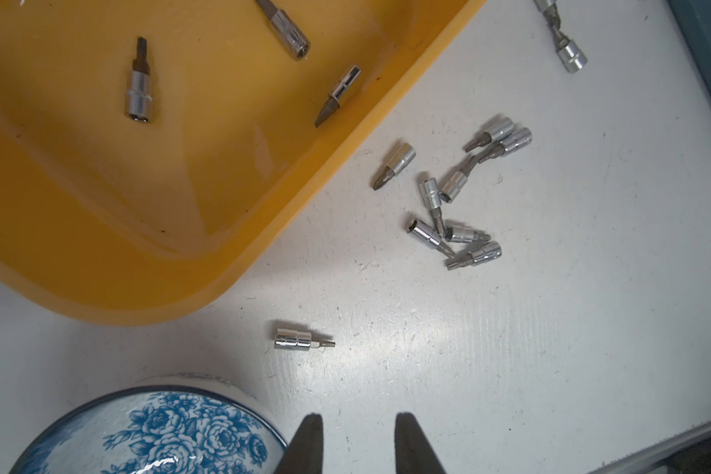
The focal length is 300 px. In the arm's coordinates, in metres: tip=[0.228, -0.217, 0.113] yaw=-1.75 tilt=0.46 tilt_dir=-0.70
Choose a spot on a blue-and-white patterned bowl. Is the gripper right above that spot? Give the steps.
Blue-and-white patterned bowl: at (152, 442)
Going straight down, the gripper lands at: (295, 316)
Error right in the picture ≈ -0.081 m
Error up in the picture ≈ -0.056 m
Picture right, in the arm's axes = (cos(yaw), sin(yaw)) = (cos(-1.75), sin(-1.75)) = (-0.178, -0.984)
Picture up, in the arm's axes = (-sin(yaw), cos(yaw)) = (0.984, -0.178)
Move = error right × picture right + error up × picture up = -0.081 × (-0.178, -0.984) + (-0.056) × (0.984, -0.178) = (-0.041, 0.090) m
Target = tip + move = (0.228, -0.217) + (-0.041, 0.090) = (0.187, -0.127) m
Distance to move = √((-0.041)² + 0.090²) = 0.099 m
Lined up (within 0.02 m)? 0.099 ≥ 0.02, so no
